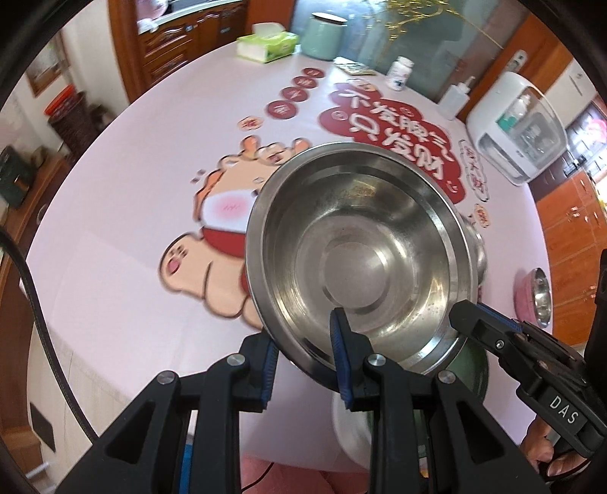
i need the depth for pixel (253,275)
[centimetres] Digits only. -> 10.0
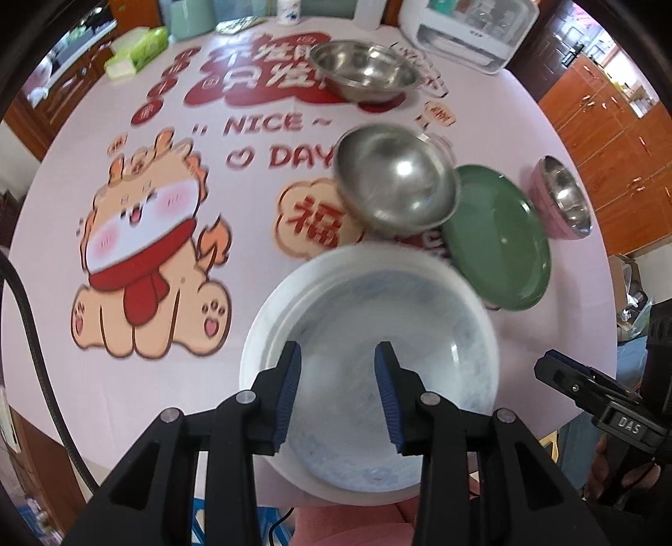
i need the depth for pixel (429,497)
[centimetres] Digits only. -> 4.0
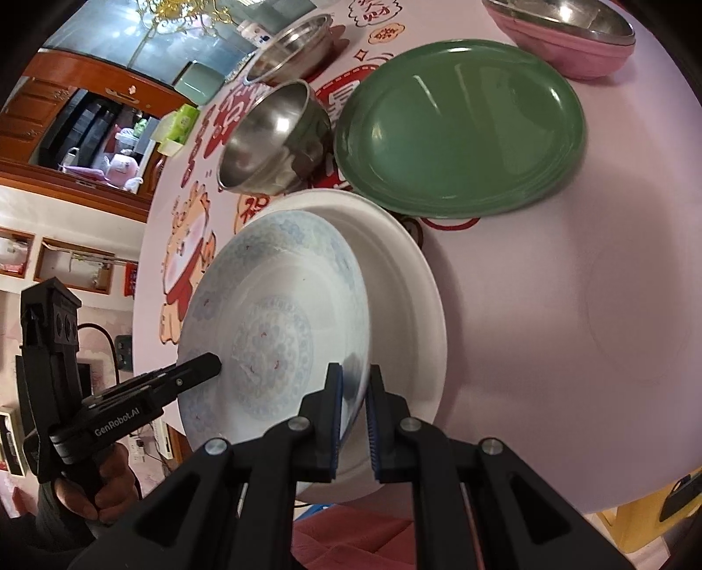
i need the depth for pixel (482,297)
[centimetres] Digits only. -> 12.9
